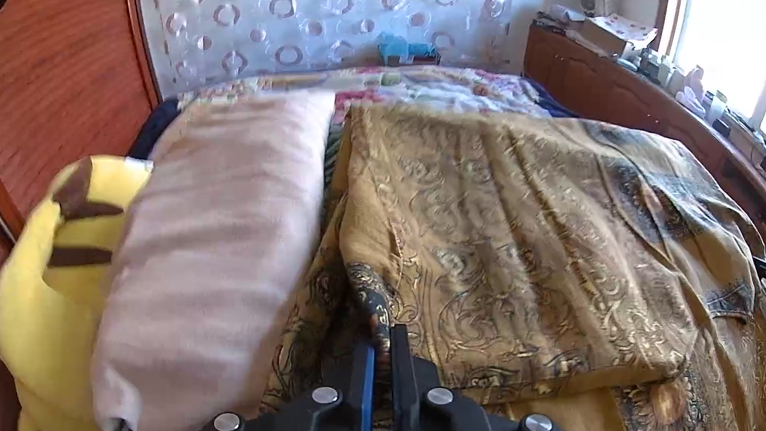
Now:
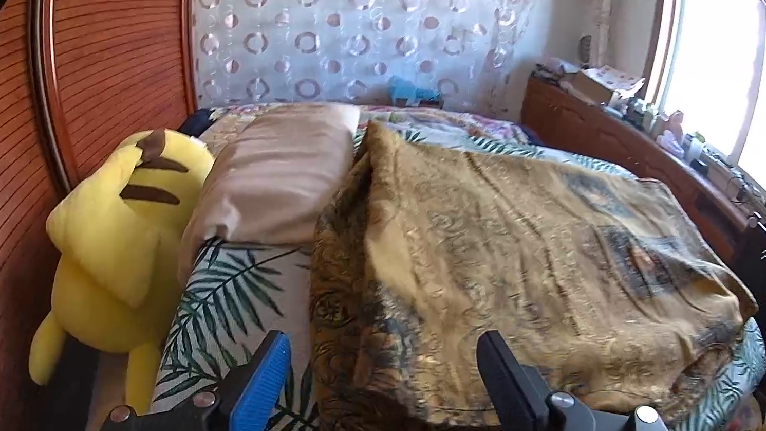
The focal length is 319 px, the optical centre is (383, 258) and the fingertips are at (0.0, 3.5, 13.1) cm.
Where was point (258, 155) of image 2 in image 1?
[161, 238]
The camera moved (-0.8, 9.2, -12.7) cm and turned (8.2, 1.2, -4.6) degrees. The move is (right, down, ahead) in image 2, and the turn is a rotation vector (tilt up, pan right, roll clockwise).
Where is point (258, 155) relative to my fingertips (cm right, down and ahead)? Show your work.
In image 1: (161, 238)
Lens distortion: too large to triangulate
Depth ~ 26.5 cm
Right of the camera ~ -11.5 cm
Down from the camera ~ -9.4 cm
Offset = (right, down, depth) - fingertips = (-11.5, -9.4, 26.5) - (0.0, 3.5, 13.1) = (-11.5, -12.9, 13.4) cm
If I closed now, would that point be between the fingertips? no
